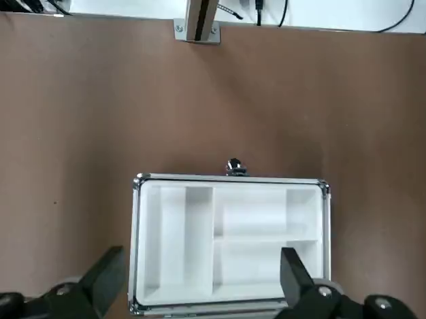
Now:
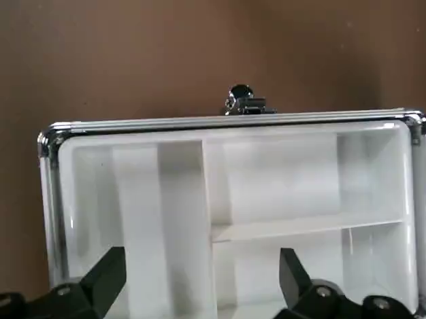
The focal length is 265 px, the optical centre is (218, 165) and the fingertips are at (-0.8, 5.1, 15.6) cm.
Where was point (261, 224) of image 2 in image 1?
[240, 236]
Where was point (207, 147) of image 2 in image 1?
[215, 191]
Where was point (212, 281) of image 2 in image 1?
[209, 267]
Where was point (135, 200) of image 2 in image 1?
[170, 216]
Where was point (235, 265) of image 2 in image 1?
[222, 260]
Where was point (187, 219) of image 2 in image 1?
[198, 229]
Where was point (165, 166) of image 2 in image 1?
[189, 198]
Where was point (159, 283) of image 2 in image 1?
[178, 266]
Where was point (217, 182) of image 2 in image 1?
[217, 210]
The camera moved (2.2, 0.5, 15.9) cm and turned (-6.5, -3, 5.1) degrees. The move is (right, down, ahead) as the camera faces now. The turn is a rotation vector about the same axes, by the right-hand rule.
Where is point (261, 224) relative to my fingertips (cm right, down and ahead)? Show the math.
Match in image 1: (240, 236)
Lens distortion: small
Corrected for the turn = (240, 236) rotated by (6.5, 3, -5.1) degrees = (258, 202)
Shift in y = 202 - 224 = -22 px
Pixels from centre = 202 - 165 = 37 px
Depth = (focal length * move down - pixels from centre * move ahead) / shift = (265 * 0.5 - 37 * 15.9) / (-22) = (132.5 - 588.3) / (-22) = -455.8 / (-22) = 20.7 cm
Right of the camera = (x - centre x) * depth / focal length = (261 - 218) * 20.7 / 265 = 3.4 cm
Down from the camera = (y - centre y) * depth / focal length = (224 - 165) * 20.7 / 265 = 4.6 cm
Offset = (right, down, depth) - fingertips = (3.4, 4.6, 20.7) - (-0.8, 5.1, 15.6) = (4.2, -0.5, 5.1) cm
Is that point where the fingertips would close? no
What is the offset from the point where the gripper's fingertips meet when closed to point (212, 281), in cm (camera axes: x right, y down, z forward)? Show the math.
Match in image 1: (209, 267)
Lens distortion: small
Corrected for the turn = (209, 267) rotated by (6.5, 3, -5.1) degrees = (230, 234)
Shift in y = 234 - 281 = -47 px
Pixels from centre = 234 - 165 = 69 px
Depth = (focal length * move down - pixels from centre * move ahead) / shift = (265 * 0.5 - 69 * 15.9) / (-47) = (132.5 - 1097.1) / (-47) = -964.6 / (-47) = 20.5 cm
Right of the camera = (x - centre x) * depth / focal length = (212 - 218) * 20.5 / 265 = -0.5 cm
Down from the camera = (y - centre y) * depth / focal length = (281 - 165) * 20.5 / 265 = 9.0 cm
Offset = (right, down, depth) - fingertips = (-0.5, 9.0, 20.5) - (-0.8, 5.1, 15.6) = (0.3, 3.9, 4.9) cm
Is that point where the fingertips would close? no
